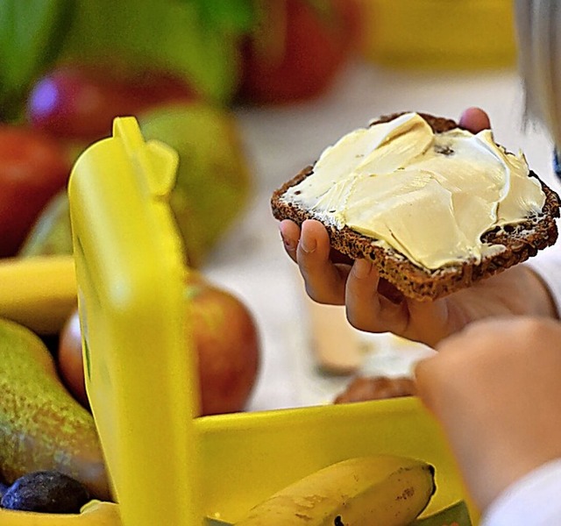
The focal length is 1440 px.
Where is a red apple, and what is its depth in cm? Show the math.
Location: (211, 346)
Edge pixels: (59, 357), (259, 344)
Apparent span = sqrt((259 - 59)**2 + (357 - 344)**2) = 200 px
True span ~ 7.9 cm
Distance from the camera = focal length * true span / apparent span = 1440 * 7.9 / 200 = 56.9 cm
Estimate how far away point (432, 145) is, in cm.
47.5
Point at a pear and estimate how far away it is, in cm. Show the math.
Location: (193, 188)
Edge pixels: (21, 255), (242, 150)
Apparent span = sqrt((242 - 21)**2 + (255 - 150)**2) = 245 px
True span ~ 11.8 cm
Distance from the camera = focal length * true span / apparent span = 1440 * 11.8 / 245 = 69.4 cm
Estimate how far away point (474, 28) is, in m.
0.929
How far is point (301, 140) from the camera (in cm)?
84.0
